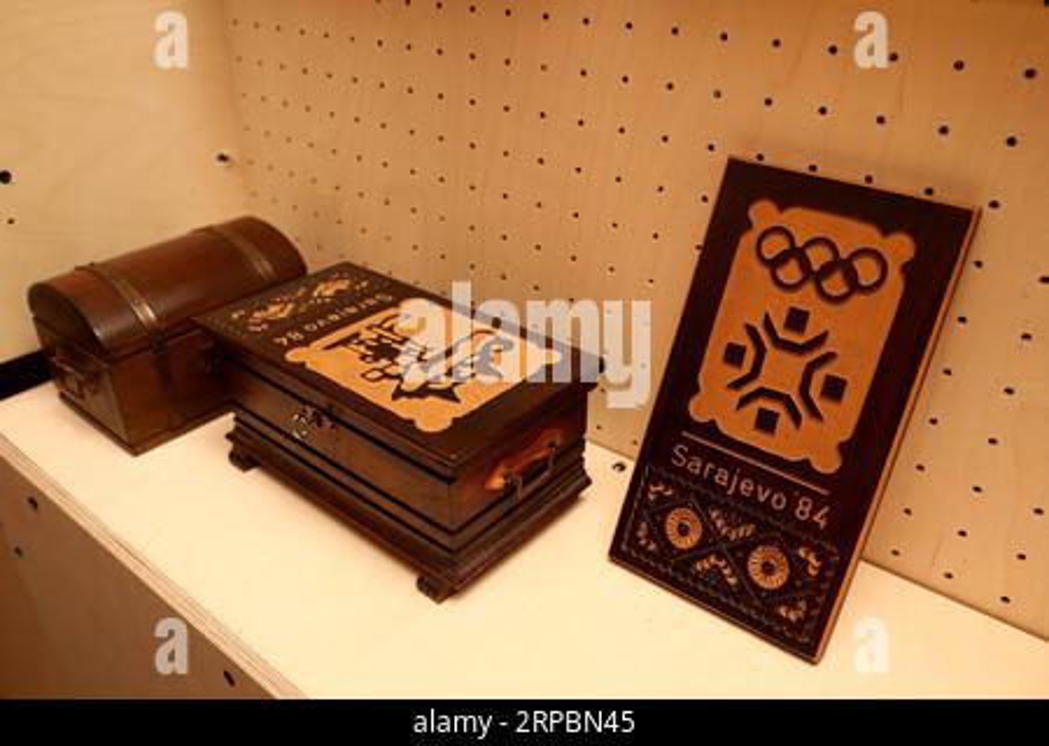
the wooden souvenir @ (789, 397) depth (from camera) ... 65.6 cm
the carved box lid @ (404, 362) / the wooden souvenir @ (789, 397) distance ... 24.7 cm
distance the small wooden box @ (404, 418) to the olympic rings carving @ (821, 264) ... 25.7 cm
the small wooden box @ (404, 418) depth ... 68.7 cm
depth order the olympic rings carving vs the carved box lid - farther ... the carved box lid
pixel (444, 38) camera distance ... 78.2 cm
